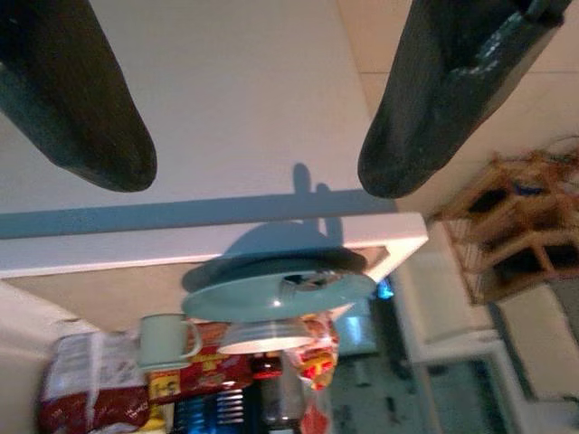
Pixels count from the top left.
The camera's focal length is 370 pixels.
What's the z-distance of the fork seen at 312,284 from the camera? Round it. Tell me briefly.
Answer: Looks like 43 cm.
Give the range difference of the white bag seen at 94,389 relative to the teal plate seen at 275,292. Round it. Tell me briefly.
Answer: I'd say 10 cm.
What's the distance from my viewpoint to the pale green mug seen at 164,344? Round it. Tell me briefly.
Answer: Roughly 52 cm.
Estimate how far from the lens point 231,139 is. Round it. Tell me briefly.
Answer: I'd say 41 cm.
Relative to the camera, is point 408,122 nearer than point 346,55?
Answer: Yes.
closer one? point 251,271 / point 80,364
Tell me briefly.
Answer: Pretty sure it's point 251,271.
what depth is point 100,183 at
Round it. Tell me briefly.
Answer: It's roughly 9 cm from the lens.
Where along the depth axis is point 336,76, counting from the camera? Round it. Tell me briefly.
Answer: The depth is 47 cm.
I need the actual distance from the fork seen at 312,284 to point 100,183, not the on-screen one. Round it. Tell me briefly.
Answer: Roughly 37 cm in a straight line.
